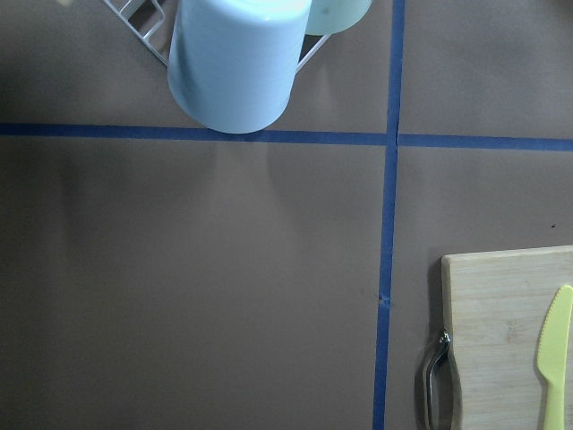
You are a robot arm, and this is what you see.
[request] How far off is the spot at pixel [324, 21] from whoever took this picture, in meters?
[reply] 0.239 meters
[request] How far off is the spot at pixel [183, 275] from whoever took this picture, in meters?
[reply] 0.350 meters
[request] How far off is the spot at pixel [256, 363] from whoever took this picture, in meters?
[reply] 0.354 meters
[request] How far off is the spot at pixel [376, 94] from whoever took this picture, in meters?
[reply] 0.339 meters
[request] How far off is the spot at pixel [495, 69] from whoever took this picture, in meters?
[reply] 0.336 meters
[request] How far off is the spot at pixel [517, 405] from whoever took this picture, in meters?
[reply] 0.340 meters
